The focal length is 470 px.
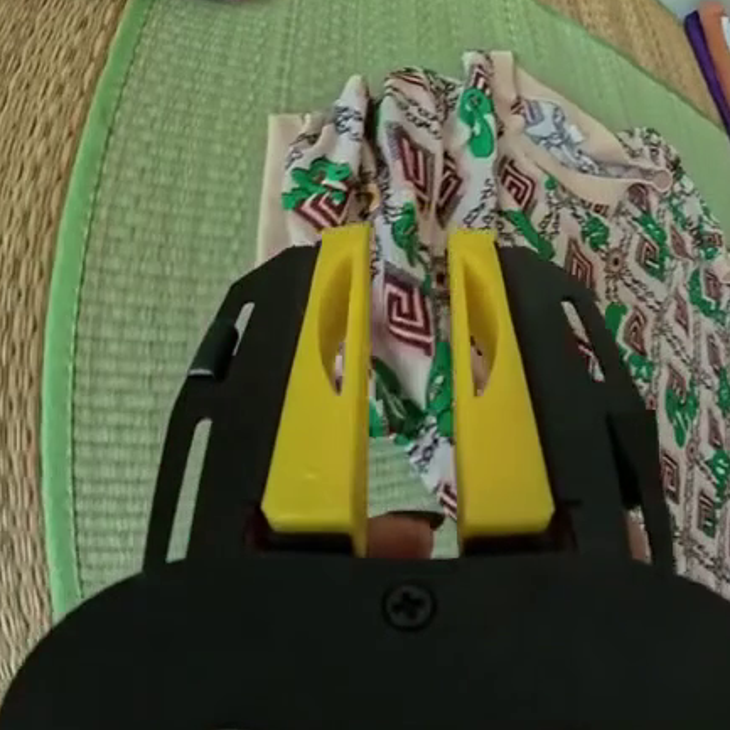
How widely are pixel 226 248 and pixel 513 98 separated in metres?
0.339

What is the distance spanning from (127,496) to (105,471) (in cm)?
1.8

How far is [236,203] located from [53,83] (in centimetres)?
15.4

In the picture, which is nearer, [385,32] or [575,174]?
[385,32]

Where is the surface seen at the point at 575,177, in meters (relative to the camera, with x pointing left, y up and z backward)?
(-0.233, 0.199, -0.460)

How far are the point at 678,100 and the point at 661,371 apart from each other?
0.597 metres

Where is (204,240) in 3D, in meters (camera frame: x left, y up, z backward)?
(0.102, 0.074, -0.283)

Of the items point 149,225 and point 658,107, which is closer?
point 149,225

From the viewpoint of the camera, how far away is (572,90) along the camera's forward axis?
49.5 centimetres

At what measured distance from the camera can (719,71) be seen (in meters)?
0.780

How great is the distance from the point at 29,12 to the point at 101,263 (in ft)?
0.658

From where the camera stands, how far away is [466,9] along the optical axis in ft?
1.392

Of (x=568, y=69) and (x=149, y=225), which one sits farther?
(x=568, y=69)

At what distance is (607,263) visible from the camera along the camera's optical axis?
47.1 centimetres

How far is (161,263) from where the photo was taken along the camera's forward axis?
270mm

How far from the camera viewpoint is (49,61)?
9.27 inches

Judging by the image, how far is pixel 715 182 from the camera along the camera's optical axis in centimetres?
70.0

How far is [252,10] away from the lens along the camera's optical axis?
12.04 inches

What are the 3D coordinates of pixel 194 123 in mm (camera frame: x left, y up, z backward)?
(120, 157, -283)

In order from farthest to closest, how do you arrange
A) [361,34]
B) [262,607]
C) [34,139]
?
[361,34] > [34,139] > [262,607]

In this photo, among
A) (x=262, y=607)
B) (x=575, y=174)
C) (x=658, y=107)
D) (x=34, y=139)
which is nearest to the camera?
(x=262, y=607)

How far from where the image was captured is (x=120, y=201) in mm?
259
